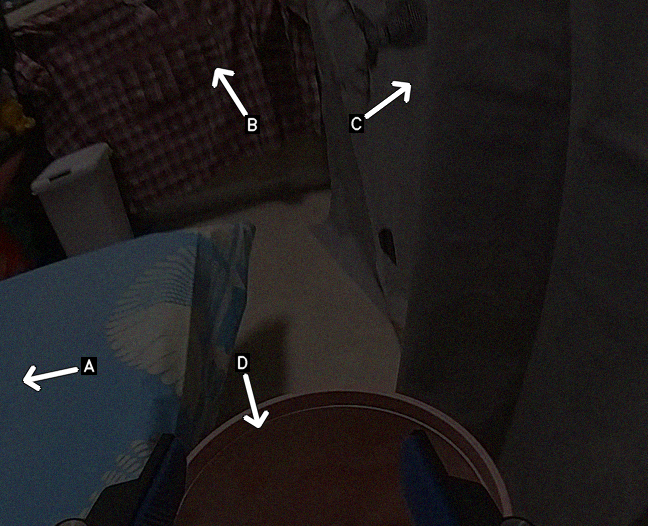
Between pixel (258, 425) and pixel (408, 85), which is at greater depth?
pixel (408, 85)
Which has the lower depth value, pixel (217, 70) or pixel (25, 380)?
pixel (25, 380)
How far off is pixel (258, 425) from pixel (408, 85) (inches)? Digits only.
14.3
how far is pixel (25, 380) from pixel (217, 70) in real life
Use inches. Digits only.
40.2
